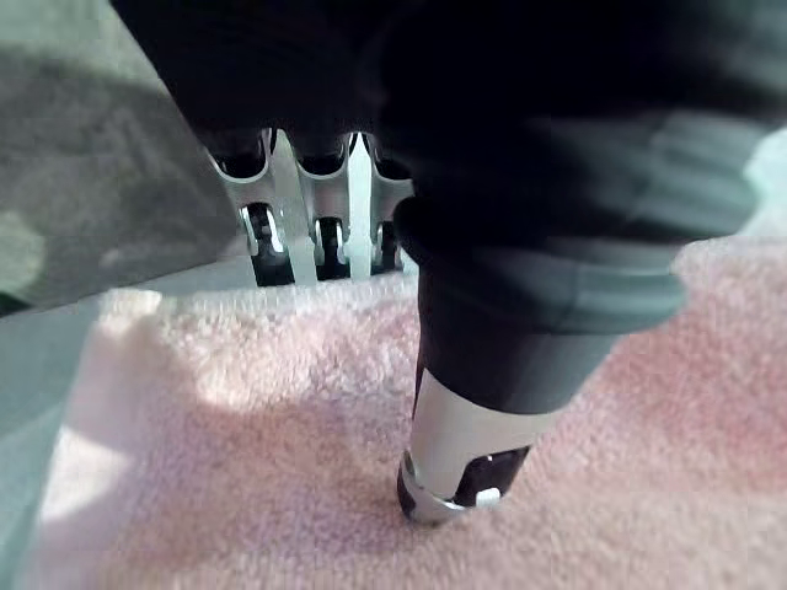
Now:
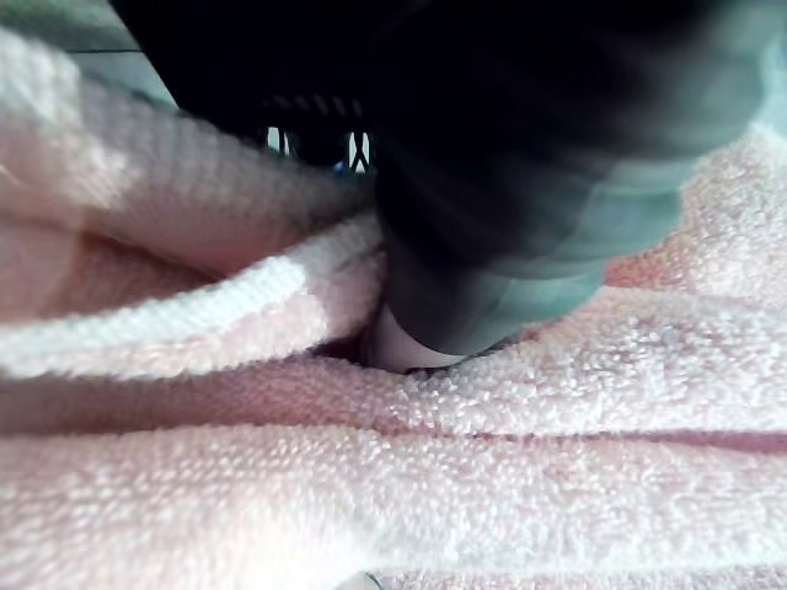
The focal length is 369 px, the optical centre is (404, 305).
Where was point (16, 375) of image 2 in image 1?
out of view
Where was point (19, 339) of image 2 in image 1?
out of view
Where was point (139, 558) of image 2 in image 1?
out of view
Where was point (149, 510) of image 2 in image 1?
out of view
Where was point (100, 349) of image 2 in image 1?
out of view
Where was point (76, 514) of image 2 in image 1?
out of view
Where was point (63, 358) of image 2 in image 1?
out of view
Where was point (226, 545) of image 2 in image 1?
out of view
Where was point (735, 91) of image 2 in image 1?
out of view
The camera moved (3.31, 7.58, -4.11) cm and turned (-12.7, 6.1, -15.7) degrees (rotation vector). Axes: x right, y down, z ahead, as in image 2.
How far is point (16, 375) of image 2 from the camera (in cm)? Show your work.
Match in image 1: out of view, so can't triangulate
Estimated depth ≈ 9.3 cm
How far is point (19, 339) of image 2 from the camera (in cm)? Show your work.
Match in image 1: out of view, so can't triangulate
Estimated depth ≈ 9.1 cm
